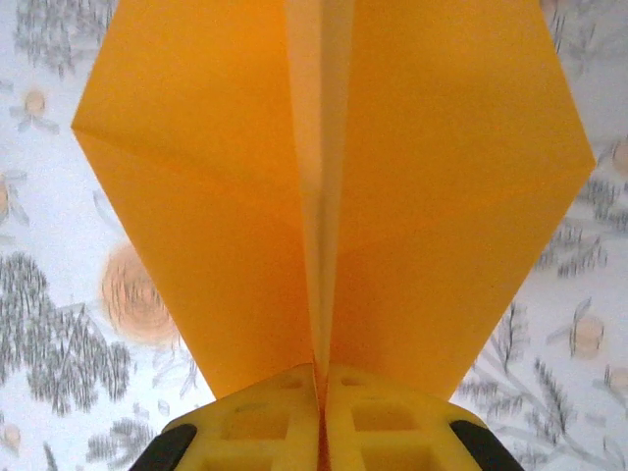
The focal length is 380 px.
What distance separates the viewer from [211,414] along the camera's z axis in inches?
2.62

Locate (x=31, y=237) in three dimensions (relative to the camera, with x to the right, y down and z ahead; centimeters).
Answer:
(-11.8, 0.1, 15.7)

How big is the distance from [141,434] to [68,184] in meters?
0.106

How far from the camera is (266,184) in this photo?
8.5 centimetres

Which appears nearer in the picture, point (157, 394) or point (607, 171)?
point (607, 171)

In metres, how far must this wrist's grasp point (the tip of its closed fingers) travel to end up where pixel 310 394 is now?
0.021

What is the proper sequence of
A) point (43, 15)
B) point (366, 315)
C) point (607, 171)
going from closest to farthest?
point (366, 315)
point (607, 171)
point (43, 15)

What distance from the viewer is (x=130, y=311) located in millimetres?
153

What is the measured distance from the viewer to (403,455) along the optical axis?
5.9 centimetres

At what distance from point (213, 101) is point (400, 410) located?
75mm

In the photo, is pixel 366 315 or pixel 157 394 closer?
pixel 366 315

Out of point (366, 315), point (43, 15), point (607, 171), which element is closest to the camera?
point (366, 315)

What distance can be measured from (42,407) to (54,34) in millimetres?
153

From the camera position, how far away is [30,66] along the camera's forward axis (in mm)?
152

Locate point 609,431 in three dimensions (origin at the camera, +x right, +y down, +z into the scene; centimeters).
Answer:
(10.2, 6.8, 13.2)

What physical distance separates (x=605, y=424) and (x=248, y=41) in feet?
0.545

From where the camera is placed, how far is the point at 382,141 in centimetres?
8.6

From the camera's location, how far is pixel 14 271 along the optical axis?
15.9 cm

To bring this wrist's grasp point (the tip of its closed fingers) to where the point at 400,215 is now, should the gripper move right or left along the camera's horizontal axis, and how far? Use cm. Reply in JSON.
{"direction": "right", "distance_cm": 1.8}

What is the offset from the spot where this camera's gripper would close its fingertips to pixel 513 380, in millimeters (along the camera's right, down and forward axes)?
(69, 16, 42)

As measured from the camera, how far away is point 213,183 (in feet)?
0.278

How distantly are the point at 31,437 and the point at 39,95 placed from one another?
143 mm

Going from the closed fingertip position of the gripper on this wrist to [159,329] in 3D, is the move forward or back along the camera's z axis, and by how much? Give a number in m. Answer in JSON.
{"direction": "forward", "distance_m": 0.058}

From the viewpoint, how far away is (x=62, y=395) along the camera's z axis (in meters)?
0.159

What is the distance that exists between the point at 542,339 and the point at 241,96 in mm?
126

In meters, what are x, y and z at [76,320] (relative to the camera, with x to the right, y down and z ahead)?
(-0.099, 0.035, 0.156)
